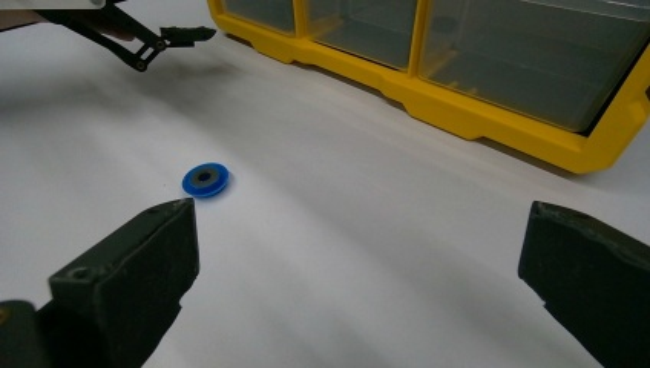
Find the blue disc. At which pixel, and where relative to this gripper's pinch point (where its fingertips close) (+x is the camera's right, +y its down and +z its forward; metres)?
[206,178], offset (-0.087, -0.010, 0.107)

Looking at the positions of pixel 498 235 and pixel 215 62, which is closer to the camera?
pixel 498 235

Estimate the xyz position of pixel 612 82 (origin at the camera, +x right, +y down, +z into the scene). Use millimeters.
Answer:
(152, -54, 174)

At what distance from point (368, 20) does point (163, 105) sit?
0.187 metres

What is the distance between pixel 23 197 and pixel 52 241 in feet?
0.182

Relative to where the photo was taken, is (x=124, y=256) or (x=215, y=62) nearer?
(x=124, y=256)

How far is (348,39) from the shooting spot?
0.279m

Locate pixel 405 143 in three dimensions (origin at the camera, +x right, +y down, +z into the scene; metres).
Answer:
(0.057, -0.029, 0.237)

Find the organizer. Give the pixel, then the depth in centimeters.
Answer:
(460,98), 23.1 centimeters

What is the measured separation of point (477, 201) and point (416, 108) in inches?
3.51

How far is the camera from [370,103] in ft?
0.898

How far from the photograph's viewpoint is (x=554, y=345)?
0.139 m

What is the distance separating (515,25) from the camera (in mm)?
191

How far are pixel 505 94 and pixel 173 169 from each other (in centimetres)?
22.8

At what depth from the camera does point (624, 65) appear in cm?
16.7

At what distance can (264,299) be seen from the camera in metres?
0.162

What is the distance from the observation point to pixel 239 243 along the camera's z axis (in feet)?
0.609

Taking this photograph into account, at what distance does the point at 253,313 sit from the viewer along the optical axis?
0.516ft

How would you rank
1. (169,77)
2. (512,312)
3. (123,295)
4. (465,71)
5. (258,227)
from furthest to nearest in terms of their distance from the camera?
1. (169,77)
2. (465,71)
3. (258,227)
4. (512,312)
5. (123,295)
